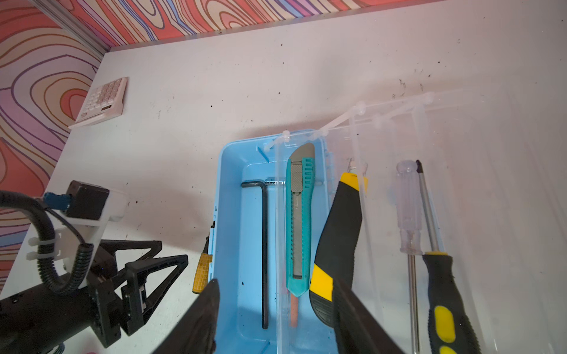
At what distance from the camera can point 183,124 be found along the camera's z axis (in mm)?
438

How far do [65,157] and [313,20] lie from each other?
70.1 cm

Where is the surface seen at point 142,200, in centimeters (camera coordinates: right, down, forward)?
(-26.9, 4.7, 41.2)

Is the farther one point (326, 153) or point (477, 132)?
point (477, 132)

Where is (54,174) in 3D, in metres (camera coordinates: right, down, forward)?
(-0.579, -0.005, 0.526)

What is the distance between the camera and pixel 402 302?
24.4 centimetres

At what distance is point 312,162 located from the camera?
9.23 inches

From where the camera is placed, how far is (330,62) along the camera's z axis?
0.37m

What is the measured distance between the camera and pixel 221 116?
41.3cm

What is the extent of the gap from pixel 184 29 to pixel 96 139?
0.36m

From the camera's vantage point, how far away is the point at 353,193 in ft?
0.70

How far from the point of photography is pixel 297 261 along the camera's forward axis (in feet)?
0.71

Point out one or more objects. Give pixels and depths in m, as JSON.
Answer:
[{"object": "yellow-black knife", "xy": [337, 239], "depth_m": 0.202}, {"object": "black-yellow screwdriver", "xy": [444, 291], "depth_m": 0.142}]

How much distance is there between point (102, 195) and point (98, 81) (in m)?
0.59

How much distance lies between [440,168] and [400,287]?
0.522 ft

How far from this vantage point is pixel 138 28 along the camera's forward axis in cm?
56.2

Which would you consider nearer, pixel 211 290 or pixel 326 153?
pixel 211 290

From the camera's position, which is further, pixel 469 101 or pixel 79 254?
pixel 469 101
